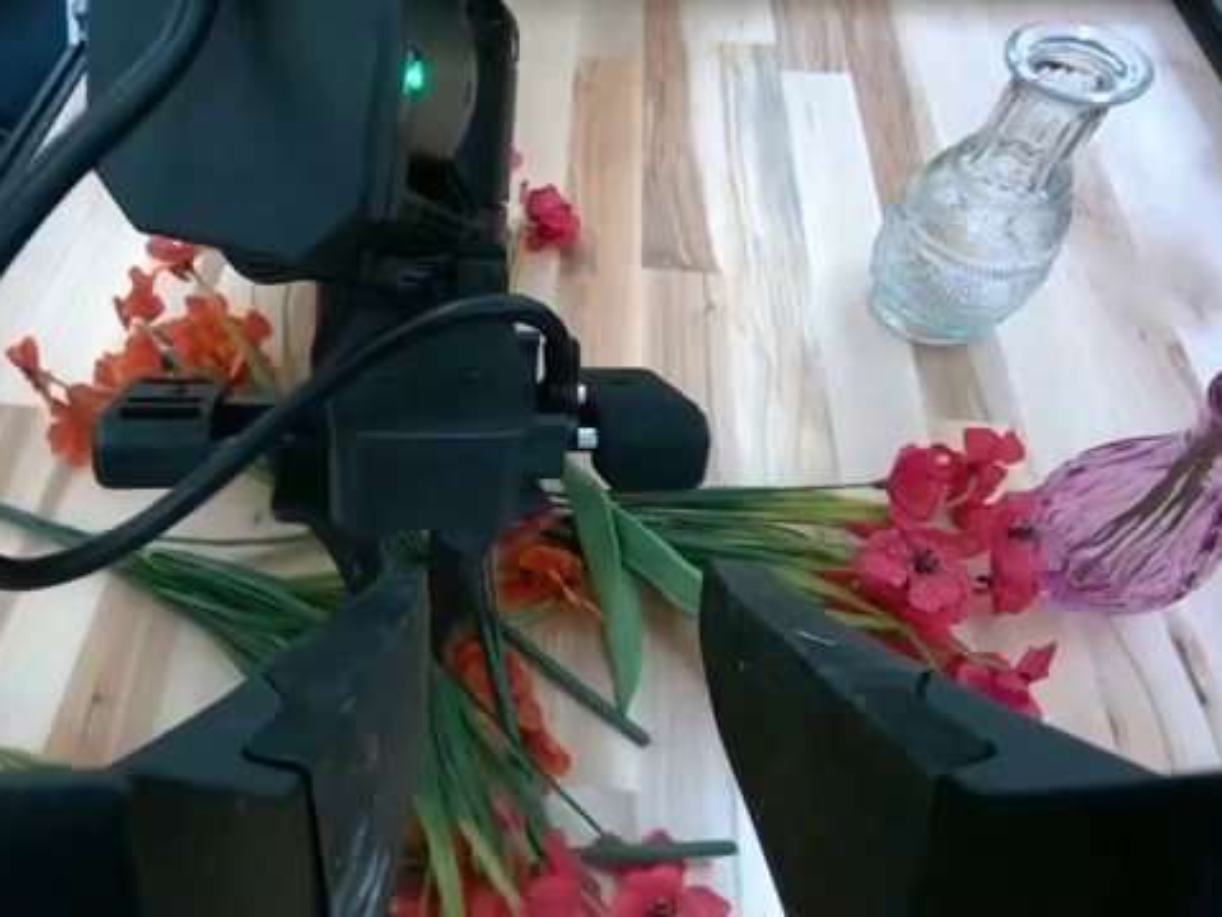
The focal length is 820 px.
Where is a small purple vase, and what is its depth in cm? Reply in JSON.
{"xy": [1144, 505], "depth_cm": 28.3}
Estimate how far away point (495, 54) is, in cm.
22.3
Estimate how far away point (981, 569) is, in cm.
30.9
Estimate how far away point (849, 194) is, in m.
0.473
